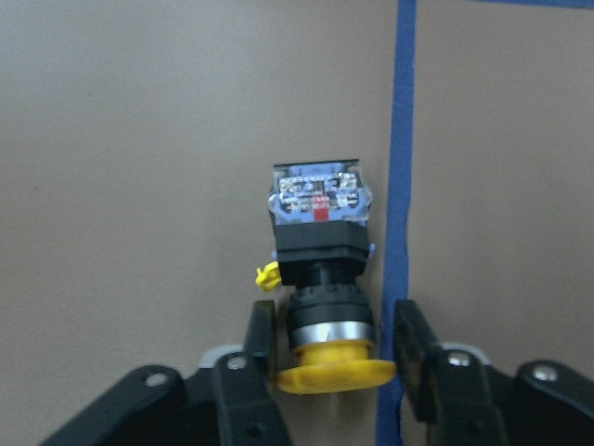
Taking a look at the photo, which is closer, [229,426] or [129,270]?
[229,426]

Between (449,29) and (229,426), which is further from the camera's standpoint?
(449,29)

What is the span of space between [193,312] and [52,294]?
5.8 cm

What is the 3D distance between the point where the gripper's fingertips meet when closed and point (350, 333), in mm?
23

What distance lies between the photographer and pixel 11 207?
18.6 cm

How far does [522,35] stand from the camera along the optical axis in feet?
0.709

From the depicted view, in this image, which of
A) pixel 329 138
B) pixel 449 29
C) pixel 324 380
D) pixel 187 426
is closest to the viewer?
pixel 187 426

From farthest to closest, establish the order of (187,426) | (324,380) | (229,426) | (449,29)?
(449,29)
(324,380)
(187,426)
(229,426)

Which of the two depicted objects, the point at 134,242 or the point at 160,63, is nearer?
the point at 134,242

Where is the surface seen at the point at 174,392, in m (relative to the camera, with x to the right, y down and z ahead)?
(-0.032, 0.042, 0.106)

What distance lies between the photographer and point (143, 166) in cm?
19.3

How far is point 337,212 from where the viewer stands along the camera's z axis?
0.152 m

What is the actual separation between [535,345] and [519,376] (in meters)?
0.062

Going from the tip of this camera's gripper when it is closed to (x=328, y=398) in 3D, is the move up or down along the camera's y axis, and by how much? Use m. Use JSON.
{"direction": "down", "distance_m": 0.025}

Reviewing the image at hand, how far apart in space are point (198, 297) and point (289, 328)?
0.045 metres

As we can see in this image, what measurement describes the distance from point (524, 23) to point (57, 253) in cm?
24.5

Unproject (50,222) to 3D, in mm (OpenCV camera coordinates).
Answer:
(-108, 0, 184)

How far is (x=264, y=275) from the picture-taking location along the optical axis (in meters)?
0.156

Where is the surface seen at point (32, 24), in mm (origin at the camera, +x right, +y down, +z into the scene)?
(-143, -104, 227)

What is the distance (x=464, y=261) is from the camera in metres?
0.173

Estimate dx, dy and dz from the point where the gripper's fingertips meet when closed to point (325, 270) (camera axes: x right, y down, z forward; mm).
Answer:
(-4, -22, -13)

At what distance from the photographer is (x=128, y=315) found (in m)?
0.168

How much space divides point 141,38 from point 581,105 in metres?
0.216

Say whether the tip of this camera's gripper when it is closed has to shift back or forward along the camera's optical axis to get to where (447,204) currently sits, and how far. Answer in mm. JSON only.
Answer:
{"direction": "forward", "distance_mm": 23}

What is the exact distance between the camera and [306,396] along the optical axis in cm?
15.6

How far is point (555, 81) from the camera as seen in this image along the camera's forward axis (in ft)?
0.673

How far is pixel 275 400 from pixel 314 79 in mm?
143
